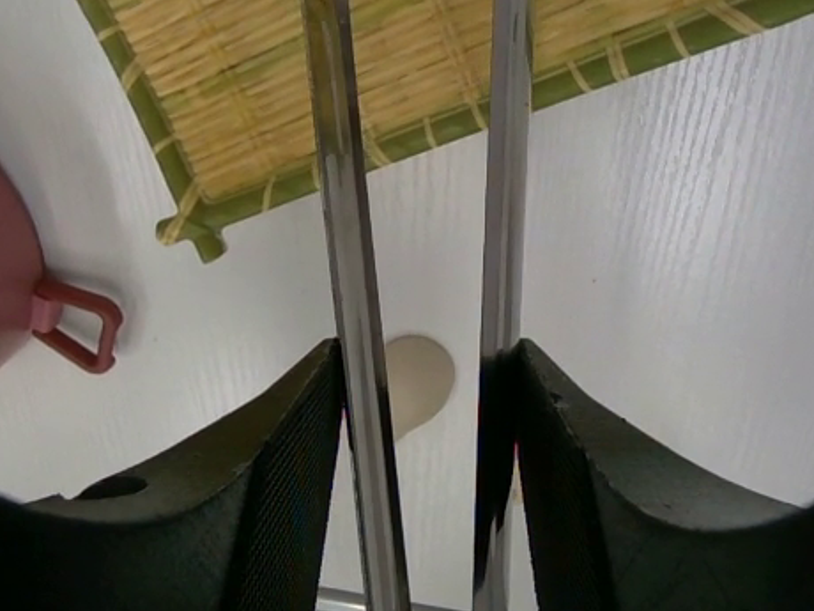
In camera coordinates, the handle has a depth of 27.6 cm.
The physical width of the handle comes out to 3.6 cm.
